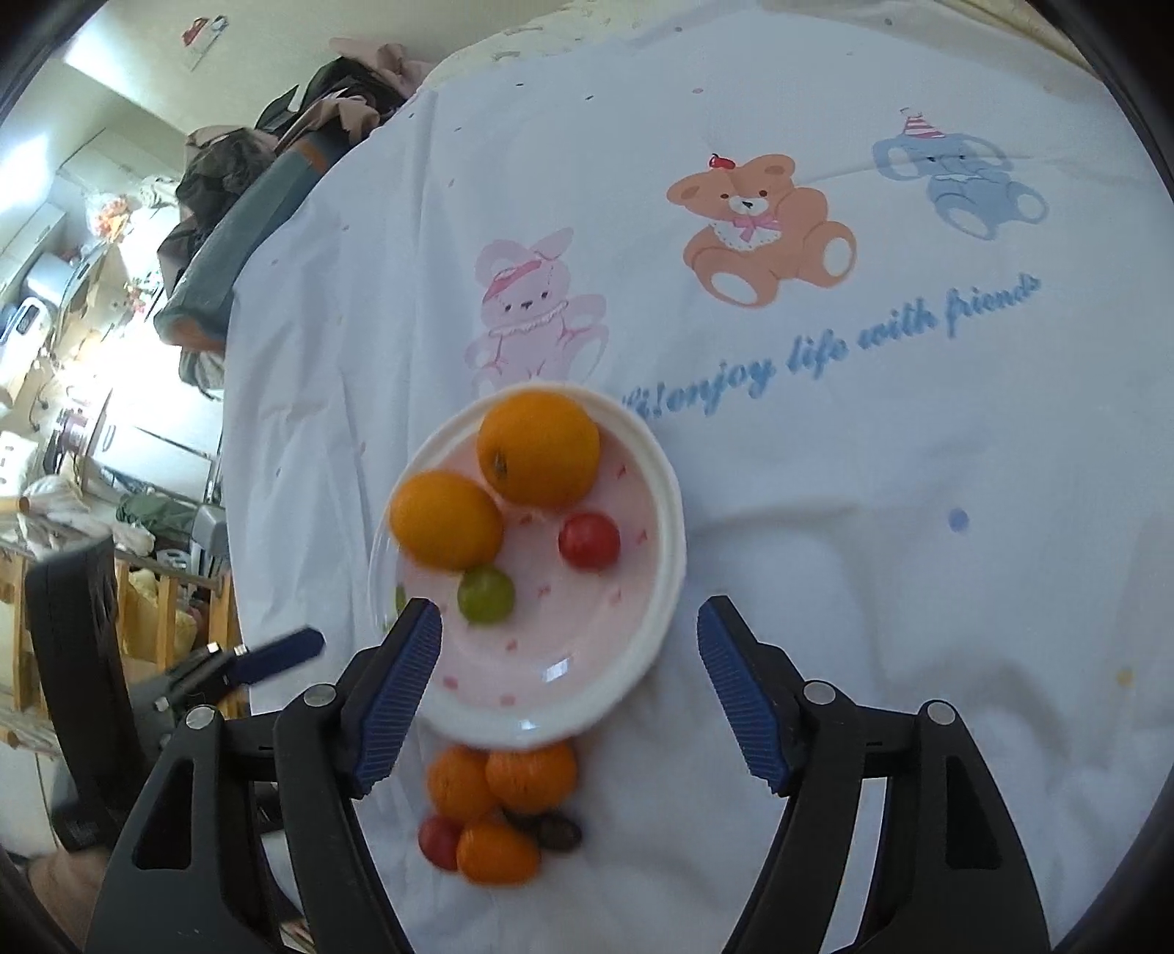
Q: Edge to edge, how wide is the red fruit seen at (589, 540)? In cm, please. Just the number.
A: 3
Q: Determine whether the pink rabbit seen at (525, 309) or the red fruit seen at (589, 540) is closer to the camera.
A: red fruit
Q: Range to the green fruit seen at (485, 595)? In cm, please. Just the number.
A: 23
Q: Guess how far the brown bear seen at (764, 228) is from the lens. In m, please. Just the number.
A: 0.22
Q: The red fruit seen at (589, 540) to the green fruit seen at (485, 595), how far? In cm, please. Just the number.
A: 6
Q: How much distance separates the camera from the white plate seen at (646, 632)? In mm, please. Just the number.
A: 181
